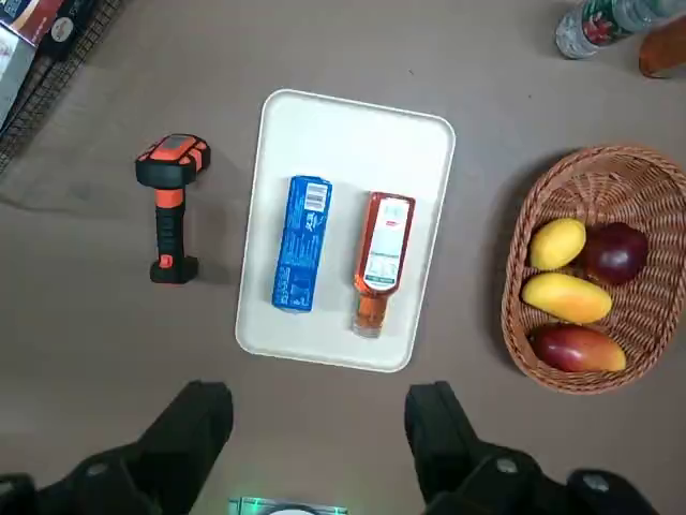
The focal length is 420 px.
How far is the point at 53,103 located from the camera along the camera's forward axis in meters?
0.549

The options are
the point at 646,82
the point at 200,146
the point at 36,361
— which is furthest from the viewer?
the point at 36,361

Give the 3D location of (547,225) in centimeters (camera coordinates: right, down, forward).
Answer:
(27.9, -5.0, 57.2)

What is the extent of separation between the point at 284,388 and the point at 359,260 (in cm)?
24.0

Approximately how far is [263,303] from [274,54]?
0.342m

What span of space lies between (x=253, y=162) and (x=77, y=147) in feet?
0.786

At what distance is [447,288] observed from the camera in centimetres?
61.3

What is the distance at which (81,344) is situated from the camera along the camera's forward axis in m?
0.614

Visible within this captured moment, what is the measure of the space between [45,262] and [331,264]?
1.347 ft

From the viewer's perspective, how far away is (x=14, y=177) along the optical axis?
566 mm

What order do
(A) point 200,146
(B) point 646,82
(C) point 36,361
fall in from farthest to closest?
(C) point 36,361 → (B) point 646,82 → (A) point 200,146

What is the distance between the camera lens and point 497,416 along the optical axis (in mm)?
657

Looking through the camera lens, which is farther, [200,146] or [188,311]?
[188,311]

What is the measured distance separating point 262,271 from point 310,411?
0.233 m

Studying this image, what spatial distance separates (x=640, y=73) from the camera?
561 millimetres

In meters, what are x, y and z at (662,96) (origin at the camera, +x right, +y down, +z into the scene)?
(0.437, -0.229, 0.568)

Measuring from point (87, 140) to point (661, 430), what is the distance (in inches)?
38.56

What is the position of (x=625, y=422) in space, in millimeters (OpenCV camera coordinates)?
(453, 260, 666)

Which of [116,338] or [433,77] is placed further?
[116,338]

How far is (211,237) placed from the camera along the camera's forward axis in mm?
589

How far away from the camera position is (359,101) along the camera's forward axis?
55.8 cm

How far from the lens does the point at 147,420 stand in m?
0.640
